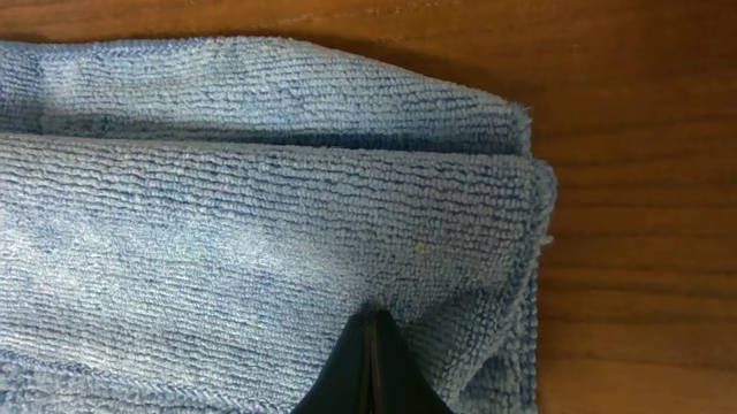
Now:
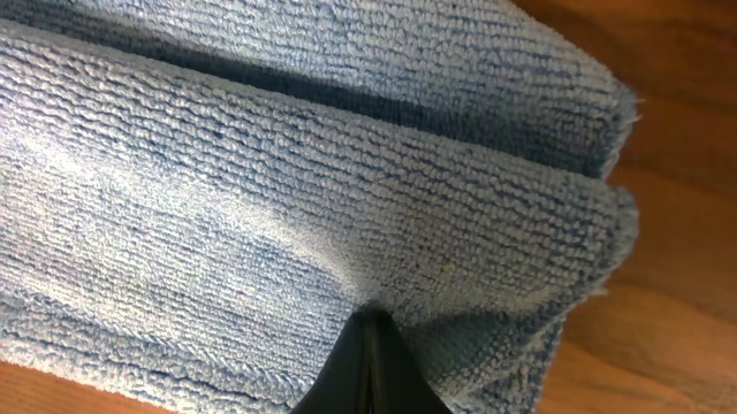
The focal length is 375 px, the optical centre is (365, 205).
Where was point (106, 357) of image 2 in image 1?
out of view
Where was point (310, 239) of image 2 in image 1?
moved
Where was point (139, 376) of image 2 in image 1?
out of view
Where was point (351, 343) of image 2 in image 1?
on the gripper
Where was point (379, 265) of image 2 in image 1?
moved
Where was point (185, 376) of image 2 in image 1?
out of view
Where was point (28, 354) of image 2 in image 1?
out of view
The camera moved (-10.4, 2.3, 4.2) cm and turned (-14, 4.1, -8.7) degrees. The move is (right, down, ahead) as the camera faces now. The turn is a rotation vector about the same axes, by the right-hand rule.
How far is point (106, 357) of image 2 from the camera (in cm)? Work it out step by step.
In image 1: out of view, so can't triangulate
Estimated depth ≈ 10.7 cm
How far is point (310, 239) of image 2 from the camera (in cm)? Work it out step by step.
In image 1: it moved, so can't triangulate
Estimated depth ≈ 8.3 cm
